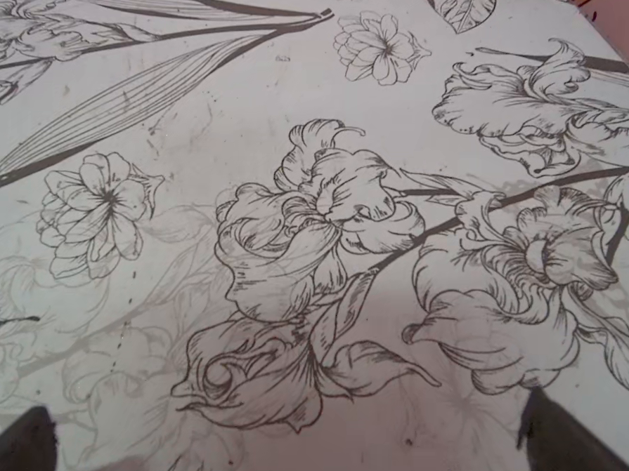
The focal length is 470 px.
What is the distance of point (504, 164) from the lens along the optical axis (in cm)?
23.4

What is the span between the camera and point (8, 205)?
209mm

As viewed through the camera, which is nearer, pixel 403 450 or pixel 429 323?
pixel 403 450

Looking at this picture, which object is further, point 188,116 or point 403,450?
point 188,116

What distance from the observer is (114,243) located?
20.2 centimetres

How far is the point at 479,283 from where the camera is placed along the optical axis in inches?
7.96

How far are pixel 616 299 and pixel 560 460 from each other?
136mm

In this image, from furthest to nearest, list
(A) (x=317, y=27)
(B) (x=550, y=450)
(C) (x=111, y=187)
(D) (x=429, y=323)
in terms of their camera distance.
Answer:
(A) (x=317, y=27)
(C) (x=111, y=187)
(D) (x=429, y=323)
(B) (x=550, y=450)

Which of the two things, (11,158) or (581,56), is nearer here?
(11,158)

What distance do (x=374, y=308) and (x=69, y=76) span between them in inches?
8.04

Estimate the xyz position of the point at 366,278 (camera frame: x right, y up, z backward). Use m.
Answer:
(0.021, -0.015, -0.200)

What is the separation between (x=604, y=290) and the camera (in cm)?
20.3

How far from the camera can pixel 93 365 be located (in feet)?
0.583

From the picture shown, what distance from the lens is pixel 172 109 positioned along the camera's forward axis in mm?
243

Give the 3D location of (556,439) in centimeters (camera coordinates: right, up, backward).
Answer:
(4.2, -3.3, -9.3)

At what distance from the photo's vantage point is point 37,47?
26.4 cm

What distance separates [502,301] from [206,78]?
181 mm

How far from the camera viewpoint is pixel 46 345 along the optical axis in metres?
0.180

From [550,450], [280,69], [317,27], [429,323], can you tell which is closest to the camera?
[550,450]

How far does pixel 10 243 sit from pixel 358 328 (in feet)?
0.492

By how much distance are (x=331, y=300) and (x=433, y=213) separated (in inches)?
2.44

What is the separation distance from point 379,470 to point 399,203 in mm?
101

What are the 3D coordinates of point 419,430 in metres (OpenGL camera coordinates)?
(0.035, -0.060, -0.174)
